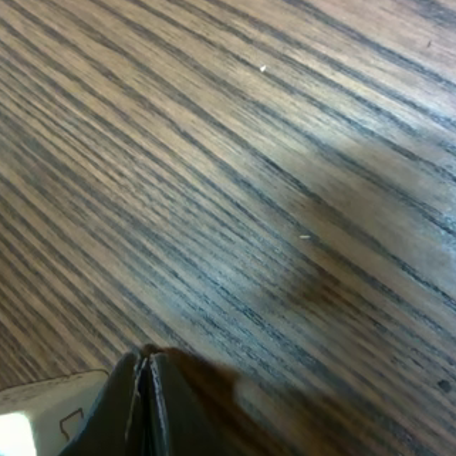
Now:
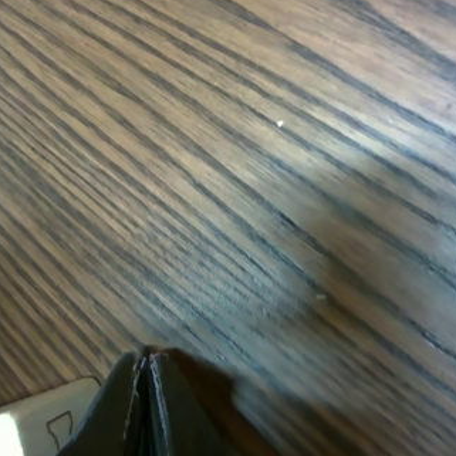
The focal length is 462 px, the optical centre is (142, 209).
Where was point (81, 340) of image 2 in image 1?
[71, 291]
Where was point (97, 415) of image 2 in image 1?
on the gripper
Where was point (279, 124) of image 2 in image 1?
[262, 69]
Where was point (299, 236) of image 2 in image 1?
[283, 179]
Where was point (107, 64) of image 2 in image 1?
[90, 17]
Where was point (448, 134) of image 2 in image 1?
[427, 71]
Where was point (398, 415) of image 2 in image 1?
[379, 347]
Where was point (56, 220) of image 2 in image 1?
[43, 175]
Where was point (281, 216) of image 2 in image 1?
[266, 160]
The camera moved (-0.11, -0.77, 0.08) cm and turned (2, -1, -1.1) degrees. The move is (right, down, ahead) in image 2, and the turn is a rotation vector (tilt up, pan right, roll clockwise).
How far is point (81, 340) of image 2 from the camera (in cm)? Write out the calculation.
Same point in image 1: (71, 291)
Lens distortion: small
With the camera's turn undone = (71, 291) rotated by (-2, 1, 1.1) degrees = (77, 306)
Parallax in y = 306 - 340 = -34 px
Pixels from centre = 306 - 209 = 97 px
Depth = (focal length · move down - pixels from centre · move ahead) / parallax = (462 · (-0.77) - 97 · 0.08) / (-34) = (-355.74 - 7.76) / (-34) = -363.5 / (-34) = 10.7 cm
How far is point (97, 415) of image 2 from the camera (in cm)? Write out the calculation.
Same point in image 1: it moves with the camera, so can't triangulate
Depth by eye ≈ 6.7 cm
